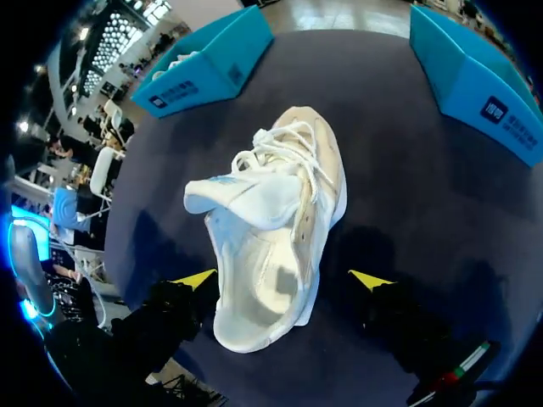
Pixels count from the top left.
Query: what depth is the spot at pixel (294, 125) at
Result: Approximately 16.4cm.
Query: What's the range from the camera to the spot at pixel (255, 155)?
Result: Approximately 16.3cm.
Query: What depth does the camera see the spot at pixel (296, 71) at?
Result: Approximately 29.4cm.
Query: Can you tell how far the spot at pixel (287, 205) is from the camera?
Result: Approximately 11.0cm.
